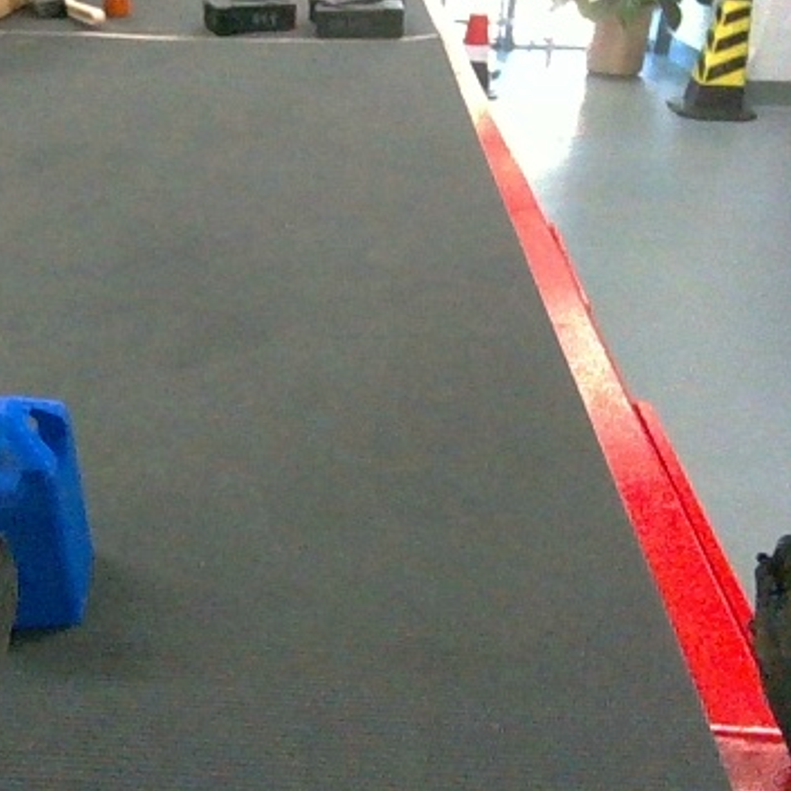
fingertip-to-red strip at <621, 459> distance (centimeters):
40.6
